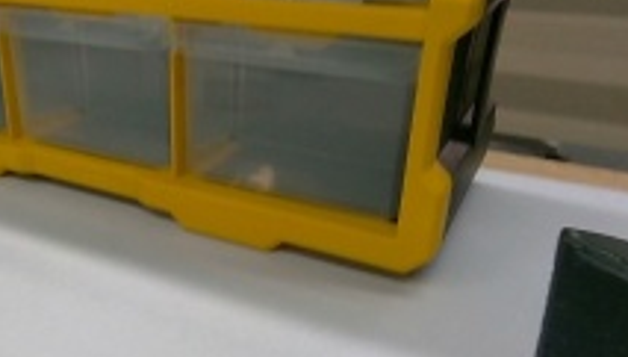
[request] Based on this photo, what's the distance between the surface at column 502, row 237 and the organizer at column 163, row 39? Reply in plain English.
[reply] The distance is about 7.8 in.
[request] Determine the distance from the surface at column 278, row 340 to the surface at column 517, row 92. Reply in plain English.
[reply] Looks like 50.8 in.
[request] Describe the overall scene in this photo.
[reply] A yellow-framed storage unit with translucent drawers stands on a white surface. Part of a dark object shows at the lower right, and there is a beige, striped-looking background behind. The image is somewhat blurry.
[request] From where this photo was taken, how far away is the organizer at column 163, row 39? Reply in plain English.
[reply] 11.8 in, roughly.
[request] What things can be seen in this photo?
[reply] A yellow drawer unit with clear drawers, a white surface and a dark object are in view.
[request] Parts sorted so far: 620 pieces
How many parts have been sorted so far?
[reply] So far, 620 pieces have been sorted.
[request] Which lies at the greater depth: the surface at column 529, row 264 or the surface at column 81, row 340? Reply in plain English.
[reply] The surface at column 529, row 264 is deeper.
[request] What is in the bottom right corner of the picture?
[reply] A dark, blackish-green object, partly out of view
